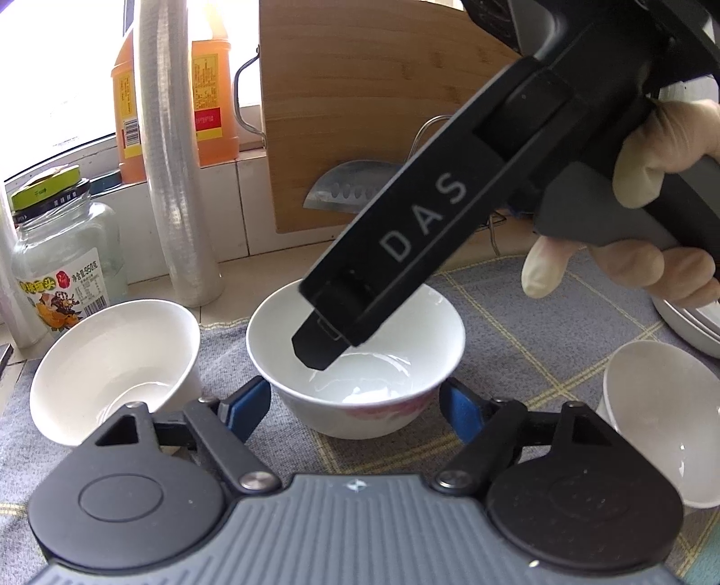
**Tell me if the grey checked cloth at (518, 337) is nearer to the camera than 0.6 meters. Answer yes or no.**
Yes

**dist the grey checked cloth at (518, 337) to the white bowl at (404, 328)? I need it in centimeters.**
10.4 centimeters

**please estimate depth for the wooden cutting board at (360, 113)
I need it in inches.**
10.2 inches

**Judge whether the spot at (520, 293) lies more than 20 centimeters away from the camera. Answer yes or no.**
Yes

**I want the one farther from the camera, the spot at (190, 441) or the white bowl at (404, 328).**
The white bowl at (404, 328)

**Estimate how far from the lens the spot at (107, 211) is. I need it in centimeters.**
22.6 centimeters

